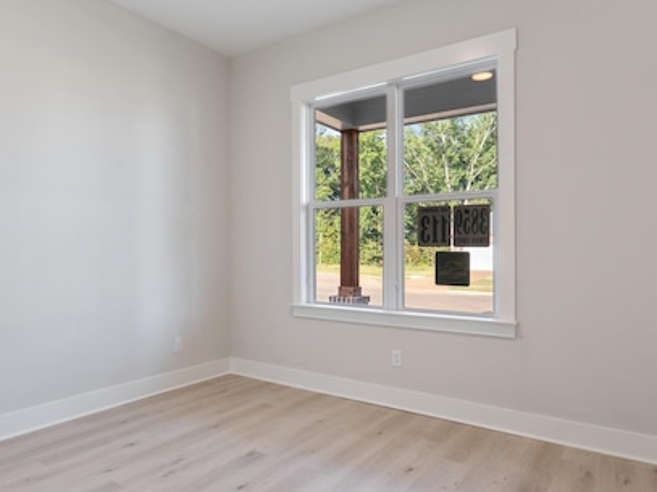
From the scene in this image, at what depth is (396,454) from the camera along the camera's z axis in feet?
8.98

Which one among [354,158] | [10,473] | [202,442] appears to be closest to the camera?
[10,473]

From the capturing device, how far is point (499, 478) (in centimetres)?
248

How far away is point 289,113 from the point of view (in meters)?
4.18

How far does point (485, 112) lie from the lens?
3431 millimetres

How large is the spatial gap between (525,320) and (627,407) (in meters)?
0.69

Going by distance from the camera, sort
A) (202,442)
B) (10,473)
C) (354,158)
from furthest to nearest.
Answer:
(354,158) → (202,442) → (10,473)

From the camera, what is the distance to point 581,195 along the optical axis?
299 centimetres

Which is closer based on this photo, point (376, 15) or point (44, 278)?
point (44, 278)

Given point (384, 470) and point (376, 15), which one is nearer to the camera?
point (384, 470)

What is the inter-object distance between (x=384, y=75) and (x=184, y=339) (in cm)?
270

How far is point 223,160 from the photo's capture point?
4471 mm

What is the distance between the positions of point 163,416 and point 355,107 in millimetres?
2867

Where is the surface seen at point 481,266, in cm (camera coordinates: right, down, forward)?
(104, 15, 339)

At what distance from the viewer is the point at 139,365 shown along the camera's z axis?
3593 millimetres

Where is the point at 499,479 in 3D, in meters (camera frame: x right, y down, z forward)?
(0.86, 1.19, 2.46)

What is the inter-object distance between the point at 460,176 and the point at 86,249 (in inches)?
107

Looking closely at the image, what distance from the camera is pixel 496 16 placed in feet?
10.7

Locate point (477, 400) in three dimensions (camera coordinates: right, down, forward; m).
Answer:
(0.98, 1.04, 3.26)

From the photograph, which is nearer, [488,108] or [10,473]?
[10,473]

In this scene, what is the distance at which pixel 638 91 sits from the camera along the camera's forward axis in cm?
286

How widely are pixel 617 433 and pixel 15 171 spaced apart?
393cm

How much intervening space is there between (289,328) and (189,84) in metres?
2.32
